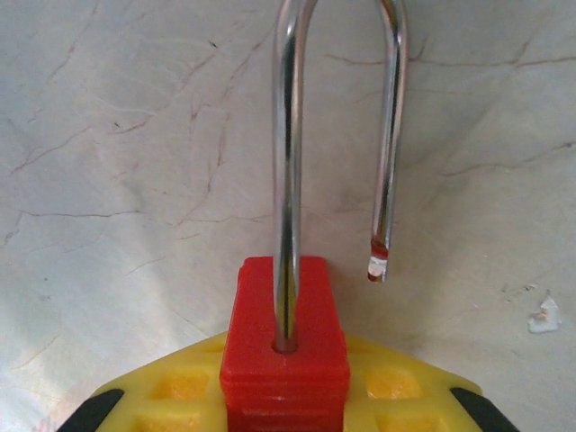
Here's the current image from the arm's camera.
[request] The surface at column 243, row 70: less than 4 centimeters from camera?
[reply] nope
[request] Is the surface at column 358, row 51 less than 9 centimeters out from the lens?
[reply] yep
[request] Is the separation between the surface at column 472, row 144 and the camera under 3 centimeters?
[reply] nope
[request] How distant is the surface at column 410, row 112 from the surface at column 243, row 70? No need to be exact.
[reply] 3 centimeters
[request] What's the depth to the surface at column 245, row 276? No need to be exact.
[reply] 8 centimeters
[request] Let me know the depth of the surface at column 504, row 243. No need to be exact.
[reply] 7 centimeters
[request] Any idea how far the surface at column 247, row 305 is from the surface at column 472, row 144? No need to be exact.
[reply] 5 centimeters
